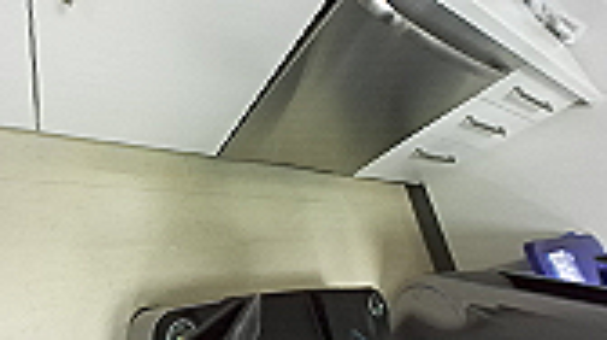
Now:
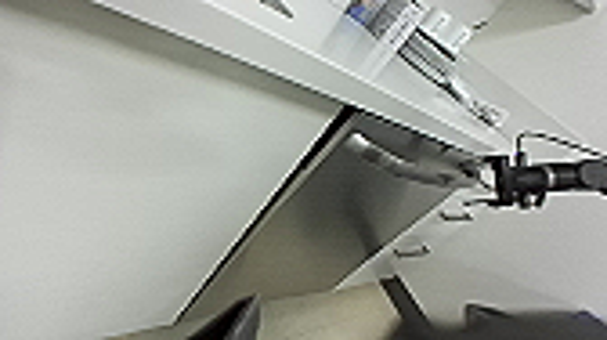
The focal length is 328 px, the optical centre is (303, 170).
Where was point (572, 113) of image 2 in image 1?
out of view
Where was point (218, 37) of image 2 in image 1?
out of view
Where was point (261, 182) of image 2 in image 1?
[284, 25]
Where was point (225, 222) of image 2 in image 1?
[255, 61]
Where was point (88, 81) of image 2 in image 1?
out of view
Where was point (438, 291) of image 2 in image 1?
[455, 199]
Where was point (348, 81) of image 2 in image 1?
out of view
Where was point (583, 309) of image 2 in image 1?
[588, 232]
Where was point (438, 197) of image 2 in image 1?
[464, 93]
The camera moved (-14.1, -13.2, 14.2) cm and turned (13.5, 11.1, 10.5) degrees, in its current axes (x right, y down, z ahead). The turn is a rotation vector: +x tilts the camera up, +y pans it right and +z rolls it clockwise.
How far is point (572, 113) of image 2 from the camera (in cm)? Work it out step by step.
Match in image 1: out of view, so can't triangulate
Estimated depth ≈ 120.4 cm
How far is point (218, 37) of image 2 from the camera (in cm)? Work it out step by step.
Match in image 1: out of view, so can't triangulate
Estimated depth ≈ 29.7 cm
